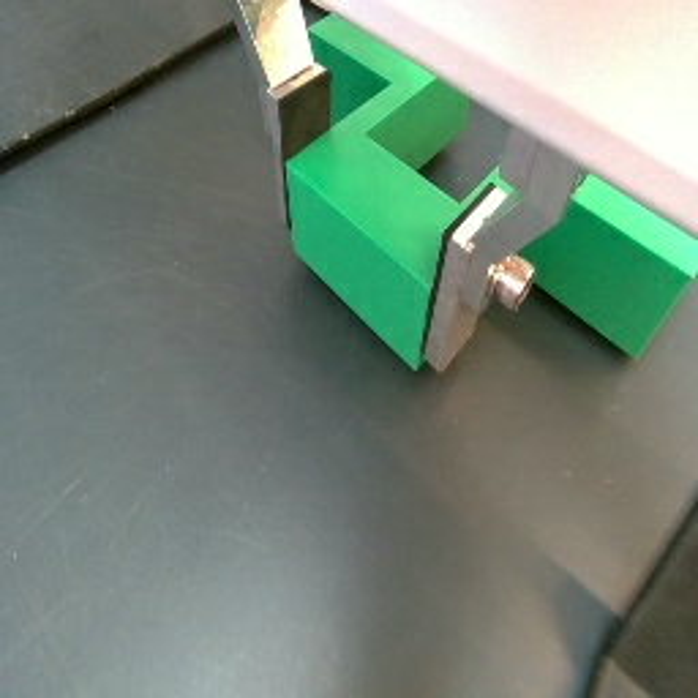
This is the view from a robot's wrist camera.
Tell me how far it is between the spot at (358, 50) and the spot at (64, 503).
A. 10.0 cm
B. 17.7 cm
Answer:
B
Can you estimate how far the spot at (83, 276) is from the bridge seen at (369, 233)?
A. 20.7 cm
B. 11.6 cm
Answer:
B
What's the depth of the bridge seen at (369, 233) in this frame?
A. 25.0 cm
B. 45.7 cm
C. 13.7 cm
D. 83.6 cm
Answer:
C
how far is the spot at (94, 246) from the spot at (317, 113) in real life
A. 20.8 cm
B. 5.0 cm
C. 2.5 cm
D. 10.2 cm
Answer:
D
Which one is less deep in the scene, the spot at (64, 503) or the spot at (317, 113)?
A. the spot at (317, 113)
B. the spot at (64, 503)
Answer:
B
